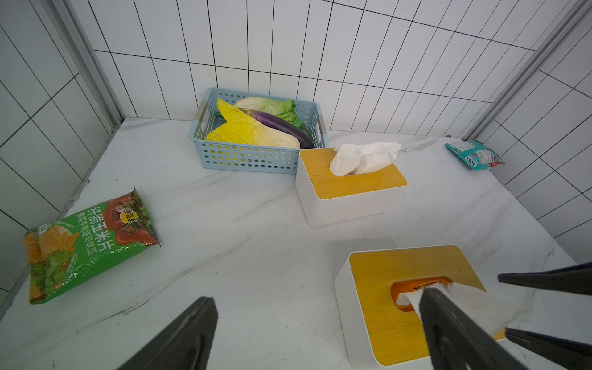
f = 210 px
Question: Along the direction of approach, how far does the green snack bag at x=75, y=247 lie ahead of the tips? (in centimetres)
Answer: 16.3 cm

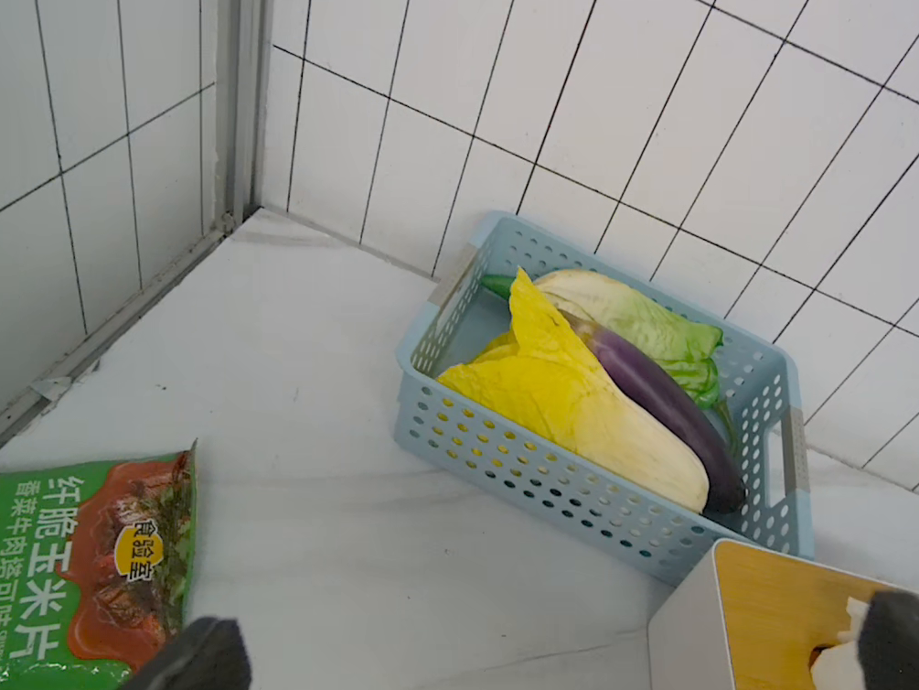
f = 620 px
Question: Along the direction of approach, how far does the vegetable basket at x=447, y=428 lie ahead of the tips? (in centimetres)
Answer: 26.4 cm

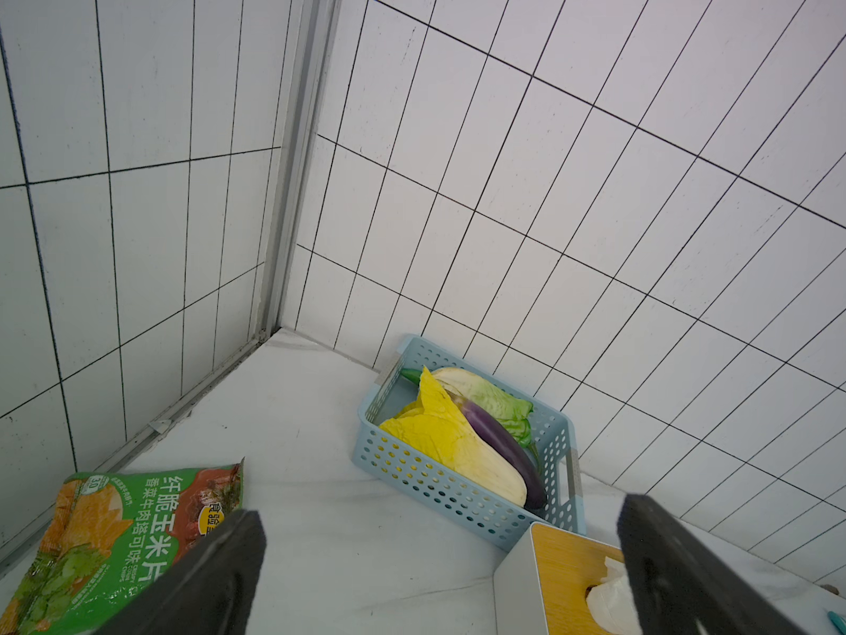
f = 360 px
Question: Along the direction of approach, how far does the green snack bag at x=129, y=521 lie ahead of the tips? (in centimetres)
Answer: 13.2 cm

